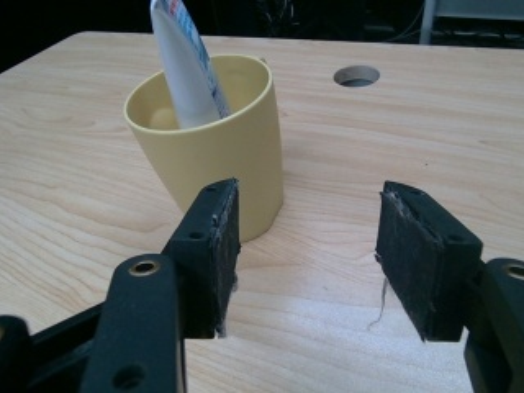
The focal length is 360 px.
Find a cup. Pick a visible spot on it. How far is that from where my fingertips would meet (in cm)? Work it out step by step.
Where the fingertips would meet: at (309, 217), depth ≈ 11.2 cm
Cup: at (226, 149), depth ≈ 18.5 cm
Forward = object depth - fingertip depth = 18.5 - 11.2 = 7.3 cm
Right of the fingertips ≈ -3.7 cm
Down from the fingertips ≈ -3.1 cm
Total distance = sqrt(forward^2 + right^2 + down^2) = sqrt(7.3^2 + (-3.7)^2 + (-3.1)^2) = 8.8 cm
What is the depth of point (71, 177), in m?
0.333
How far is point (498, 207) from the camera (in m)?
0.237
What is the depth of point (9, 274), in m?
0.260
